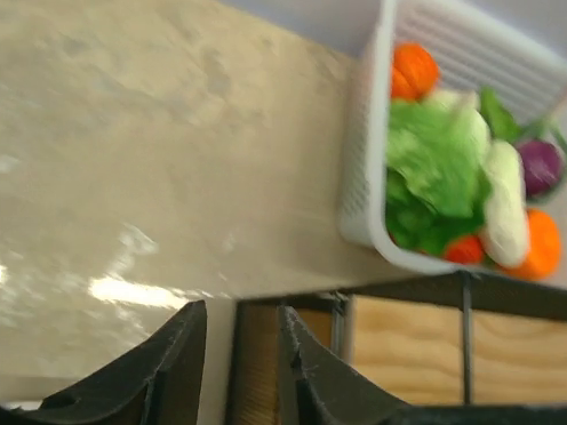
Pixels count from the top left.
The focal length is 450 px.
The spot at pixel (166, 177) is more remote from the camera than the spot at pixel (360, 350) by 13.5 centimetres.
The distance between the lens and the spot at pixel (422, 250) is 41.8 centimetres.
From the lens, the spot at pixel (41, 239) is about 32.7 centimetres away.
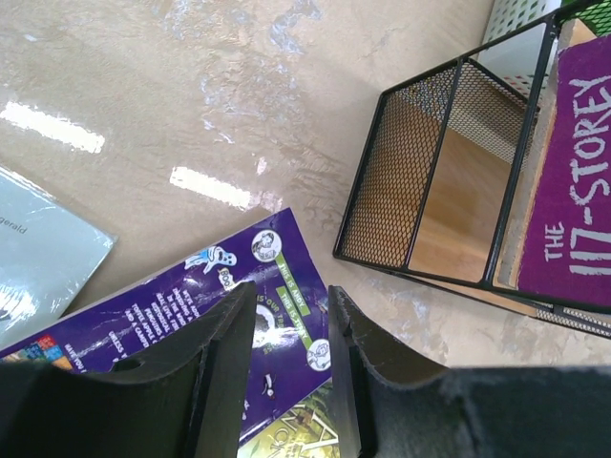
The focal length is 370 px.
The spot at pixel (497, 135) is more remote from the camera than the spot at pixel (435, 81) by 6.8 centimetres.
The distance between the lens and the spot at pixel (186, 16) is 26.4 centimetres.
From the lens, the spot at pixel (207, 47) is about 27.2 centimetres away.
